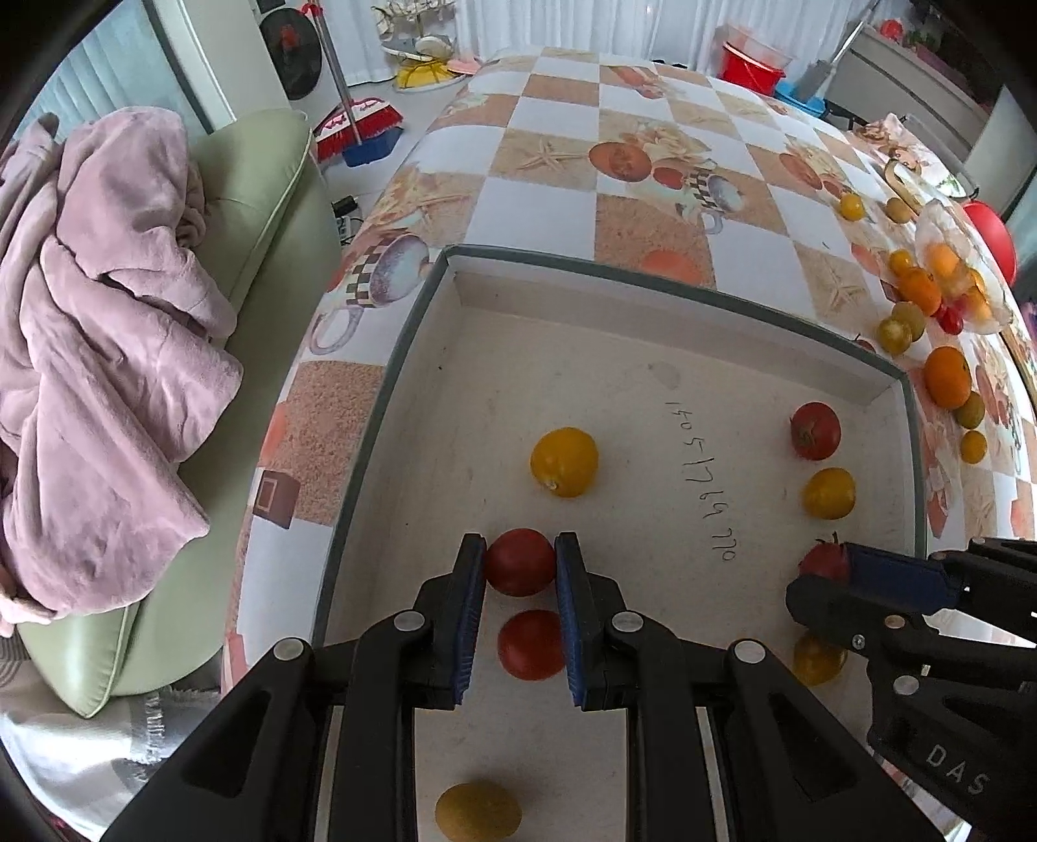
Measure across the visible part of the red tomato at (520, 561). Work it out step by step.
Actual span ≈ 2.1 cm
Edge pixels: (520, 528), (520, 597)
Span in pixels = 597 − 528 = 69 px
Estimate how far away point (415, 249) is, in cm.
17.1
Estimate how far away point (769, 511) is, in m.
0.130
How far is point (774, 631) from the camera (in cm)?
11.5
